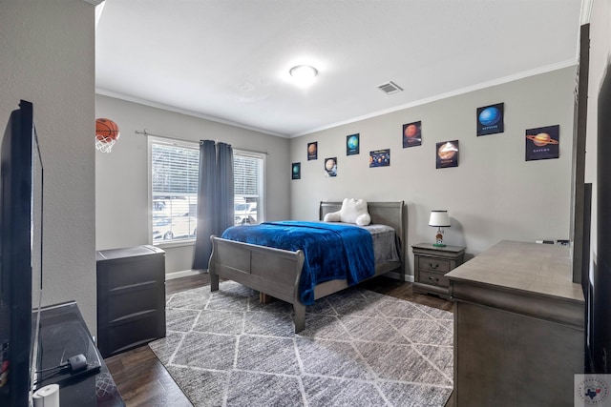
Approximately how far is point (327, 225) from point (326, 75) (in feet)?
5.90

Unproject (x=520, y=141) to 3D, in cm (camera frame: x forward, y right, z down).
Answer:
(297, 238, -68)

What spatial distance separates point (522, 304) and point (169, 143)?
14.1 feet

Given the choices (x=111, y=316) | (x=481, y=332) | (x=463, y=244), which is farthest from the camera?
(x=463, y=244)

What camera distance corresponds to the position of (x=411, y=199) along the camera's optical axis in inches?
151

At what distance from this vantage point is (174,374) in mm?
1819

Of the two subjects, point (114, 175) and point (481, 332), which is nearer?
point (481, 332)

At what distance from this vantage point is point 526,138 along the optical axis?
2936 mm

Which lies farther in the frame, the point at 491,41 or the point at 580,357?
the point at 491,41

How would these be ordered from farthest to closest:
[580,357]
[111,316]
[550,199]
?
[550,199] > [111,316] > [580,357]

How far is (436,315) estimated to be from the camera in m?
2.72

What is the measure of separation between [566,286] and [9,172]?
178 centimetres

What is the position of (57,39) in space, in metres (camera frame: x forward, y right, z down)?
(1.65, -1.52, -1.01)

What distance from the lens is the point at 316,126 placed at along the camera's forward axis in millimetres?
5004

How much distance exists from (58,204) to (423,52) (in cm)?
310

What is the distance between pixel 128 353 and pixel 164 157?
276cm

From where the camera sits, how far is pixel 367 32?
2217 millimetres

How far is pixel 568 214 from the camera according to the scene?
107 inches

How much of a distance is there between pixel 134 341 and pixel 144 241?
1.94 metres

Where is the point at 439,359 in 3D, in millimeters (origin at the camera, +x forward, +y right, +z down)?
(1969, 981, 1145)

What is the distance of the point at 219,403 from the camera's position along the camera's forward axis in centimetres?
156

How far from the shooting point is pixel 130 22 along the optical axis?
210 cm

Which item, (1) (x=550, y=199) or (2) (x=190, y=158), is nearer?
(1) (x=550, y=199)
